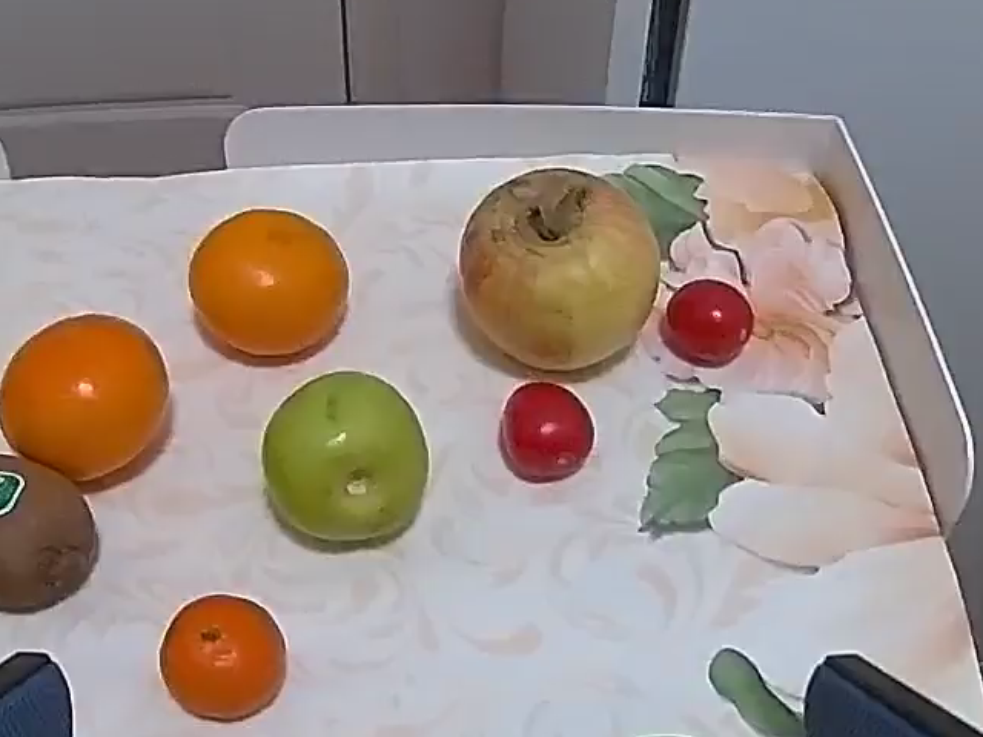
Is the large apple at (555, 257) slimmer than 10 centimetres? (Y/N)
Y

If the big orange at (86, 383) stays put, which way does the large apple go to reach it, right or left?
Left

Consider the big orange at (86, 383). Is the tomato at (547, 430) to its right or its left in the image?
Right

